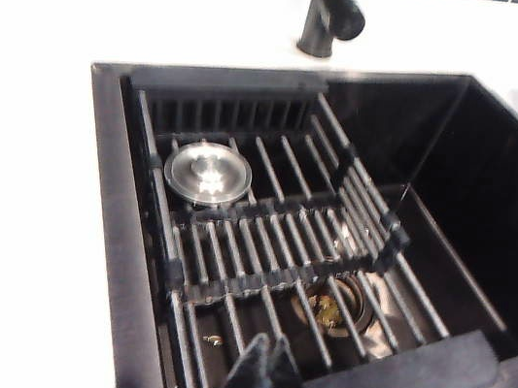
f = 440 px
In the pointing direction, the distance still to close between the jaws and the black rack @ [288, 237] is 29.5 cm.
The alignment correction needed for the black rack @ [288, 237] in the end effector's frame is 2.0 cm to the left and 18.7 cm down.
